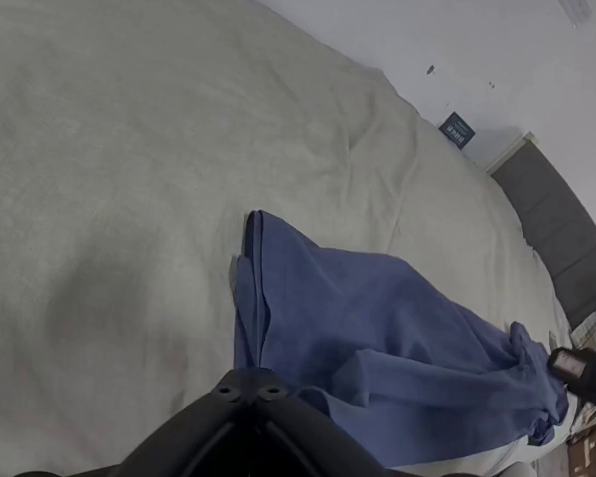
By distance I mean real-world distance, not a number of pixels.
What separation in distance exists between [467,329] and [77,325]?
0.381 meters

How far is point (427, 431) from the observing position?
0.741 ft

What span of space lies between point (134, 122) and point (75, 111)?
0.164 feet

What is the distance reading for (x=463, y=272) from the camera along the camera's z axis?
0.460m

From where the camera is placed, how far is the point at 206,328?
169 mm

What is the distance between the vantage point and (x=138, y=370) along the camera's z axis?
0.133 metres

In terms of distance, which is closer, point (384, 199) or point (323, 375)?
point (323, 375)

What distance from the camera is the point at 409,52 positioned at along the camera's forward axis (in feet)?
3.396

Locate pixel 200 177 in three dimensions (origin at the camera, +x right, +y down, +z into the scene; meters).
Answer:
(-0.074, -0.047, 0.226)

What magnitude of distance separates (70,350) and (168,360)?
52mm

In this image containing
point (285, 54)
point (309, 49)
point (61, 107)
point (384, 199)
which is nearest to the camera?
point (61, 107)

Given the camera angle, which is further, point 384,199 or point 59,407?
point 384,199

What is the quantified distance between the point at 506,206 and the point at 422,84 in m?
0.592

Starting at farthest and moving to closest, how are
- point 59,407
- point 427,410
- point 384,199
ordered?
point 384,199 > point 427,410 > point 59,407

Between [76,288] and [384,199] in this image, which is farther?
[384,199]

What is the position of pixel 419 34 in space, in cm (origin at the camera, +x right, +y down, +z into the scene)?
(49.9, -77.0, 97.9)

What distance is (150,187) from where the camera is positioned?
19.4 centimetres

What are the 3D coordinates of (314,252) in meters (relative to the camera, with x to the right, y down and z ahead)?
(0.012, 0.010, 0.231)

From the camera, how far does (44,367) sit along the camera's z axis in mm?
104

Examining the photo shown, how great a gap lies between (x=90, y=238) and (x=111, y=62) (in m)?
0.207

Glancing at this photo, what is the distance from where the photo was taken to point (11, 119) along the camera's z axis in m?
0.144

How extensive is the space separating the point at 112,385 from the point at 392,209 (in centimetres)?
36.7

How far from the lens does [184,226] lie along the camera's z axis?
19.5 cm
